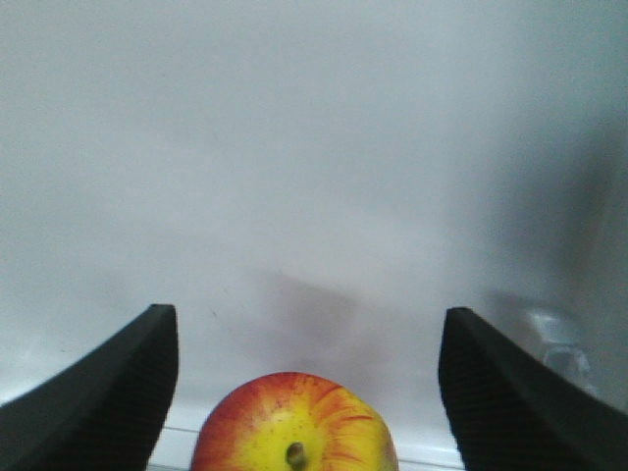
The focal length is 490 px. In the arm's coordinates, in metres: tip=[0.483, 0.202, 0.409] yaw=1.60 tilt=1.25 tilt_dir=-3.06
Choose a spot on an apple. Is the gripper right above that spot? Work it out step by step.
Apple: at (293, 432)
Where the gripper would land: (335, 457)
Gap right in the image: about -0.014 m
Gap up in the image: about 0.009 m
Image right, in the arm's axes = (cos(yaw), sin(yaw)) = (cos(1.60), sin(1.60)) = (-0.029, 1.000)
Image up, in the arm's axes = (-sin(yaw), cos(yaw)) = (-1.000, -0.029)
Move = gap right * image right + gap up * image up = -0.014 * (-0.029, 1.000) + 0.009 * (-1.000, -0.029) = (-0.009, -0.014) m
New position = tip + move = (0.483, 0.202) + (-0.009, -0.014) = (0.474, 0.188) m
Distance to move = sqrt((-0.009)^2 + (-0.014)^2) = 0.017 m
Lined up (within 0.02 m)? 0.017 < 0.02, so yes
